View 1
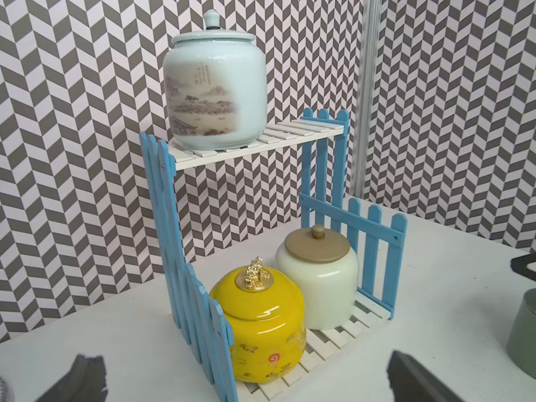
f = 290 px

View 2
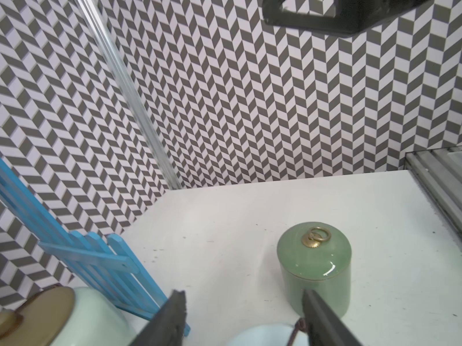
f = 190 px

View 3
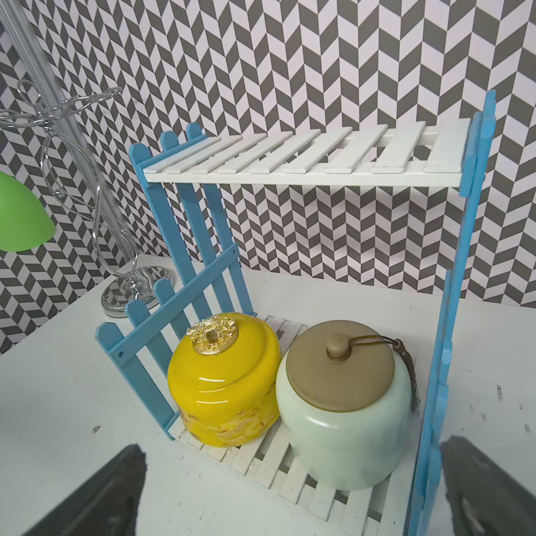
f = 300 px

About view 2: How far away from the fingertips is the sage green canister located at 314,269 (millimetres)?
134
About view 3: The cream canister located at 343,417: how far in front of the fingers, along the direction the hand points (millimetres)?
108
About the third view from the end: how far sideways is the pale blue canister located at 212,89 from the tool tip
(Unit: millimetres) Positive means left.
20
